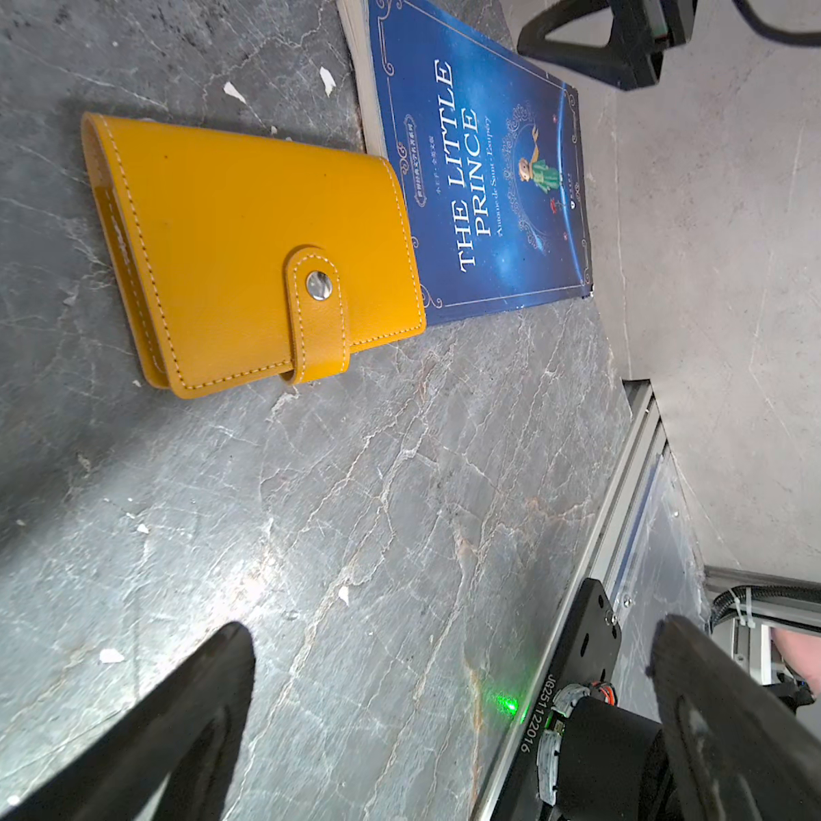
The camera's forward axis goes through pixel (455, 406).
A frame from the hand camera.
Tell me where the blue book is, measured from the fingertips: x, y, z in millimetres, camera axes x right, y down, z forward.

(11, -191, 165)

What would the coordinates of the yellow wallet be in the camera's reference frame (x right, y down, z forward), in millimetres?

(-66, -48, 154)

